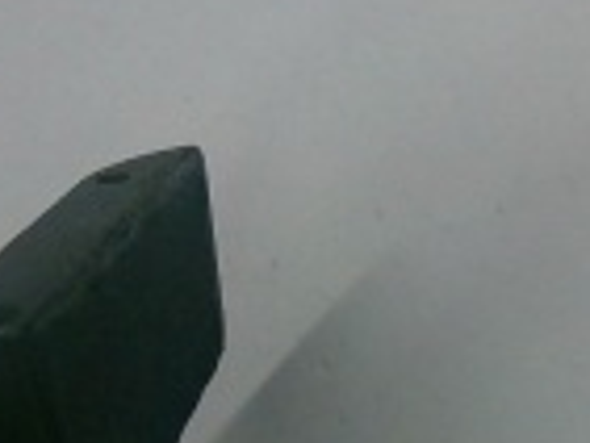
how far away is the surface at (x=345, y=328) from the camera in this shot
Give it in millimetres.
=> 113
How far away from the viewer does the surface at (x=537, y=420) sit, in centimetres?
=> 10.3
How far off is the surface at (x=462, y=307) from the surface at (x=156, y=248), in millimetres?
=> 40
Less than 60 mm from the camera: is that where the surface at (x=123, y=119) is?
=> Nope.
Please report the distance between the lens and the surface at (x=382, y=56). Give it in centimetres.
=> 13.4
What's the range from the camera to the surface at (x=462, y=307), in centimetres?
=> 11.2
